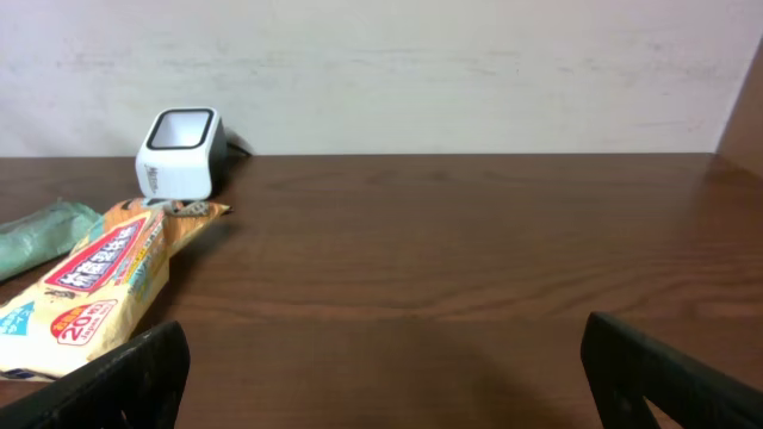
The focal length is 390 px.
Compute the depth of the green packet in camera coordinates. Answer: 14.5 in
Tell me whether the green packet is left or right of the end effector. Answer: Left
